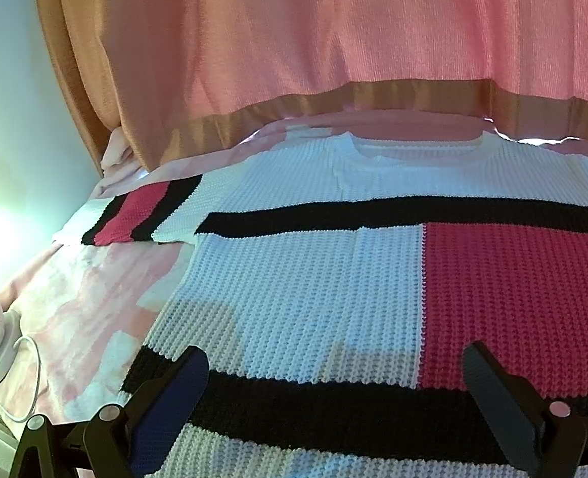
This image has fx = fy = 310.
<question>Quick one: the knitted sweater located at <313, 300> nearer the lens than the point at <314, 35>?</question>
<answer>Yes.</answer>
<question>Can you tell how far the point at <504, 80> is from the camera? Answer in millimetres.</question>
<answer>Approx. 327 millimetres.</answer>
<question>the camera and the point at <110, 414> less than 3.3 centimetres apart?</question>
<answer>No.</answer>
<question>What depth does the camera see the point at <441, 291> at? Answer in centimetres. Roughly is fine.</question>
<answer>Approx. 21 centimetres.</answer>
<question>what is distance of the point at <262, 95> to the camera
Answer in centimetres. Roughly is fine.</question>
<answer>Approx. 47 centimetres.</answer>
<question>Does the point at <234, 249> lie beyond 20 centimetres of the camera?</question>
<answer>Yes.</answer>
